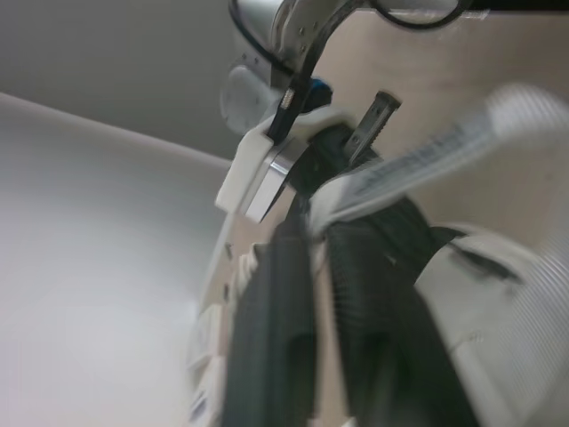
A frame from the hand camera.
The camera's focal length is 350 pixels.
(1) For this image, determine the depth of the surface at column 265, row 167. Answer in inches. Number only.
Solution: 7.5
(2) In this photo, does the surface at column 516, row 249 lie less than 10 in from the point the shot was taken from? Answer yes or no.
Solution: Yes
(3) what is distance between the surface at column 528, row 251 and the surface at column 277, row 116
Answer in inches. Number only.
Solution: 6.2
